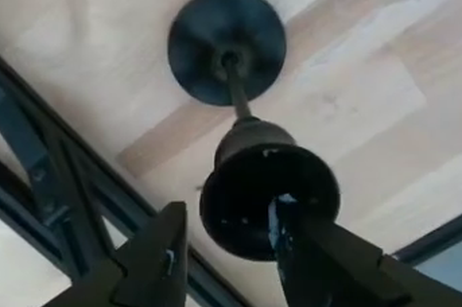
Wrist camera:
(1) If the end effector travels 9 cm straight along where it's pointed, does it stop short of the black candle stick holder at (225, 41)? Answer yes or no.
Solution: yes
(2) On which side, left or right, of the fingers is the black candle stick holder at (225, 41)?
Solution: right
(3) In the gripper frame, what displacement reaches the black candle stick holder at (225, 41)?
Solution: 1.2 cm to the right, 2.3 cm up, 15.9 cm forward
